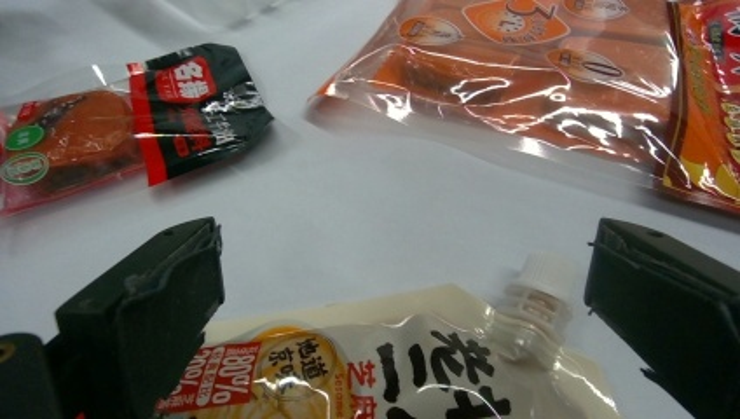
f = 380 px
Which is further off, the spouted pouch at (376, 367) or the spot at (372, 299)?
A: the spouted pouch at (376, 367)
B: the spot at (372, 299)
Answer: B: the spot at (372, 299)
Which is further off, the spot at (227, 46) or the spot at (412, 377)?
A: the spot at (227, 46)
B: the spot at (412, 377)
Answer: A: the spot at (227, 46)
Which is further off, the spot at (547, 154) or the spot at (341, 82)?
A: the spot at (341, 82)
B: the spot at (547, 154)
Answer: A: the spot at (341, 82)
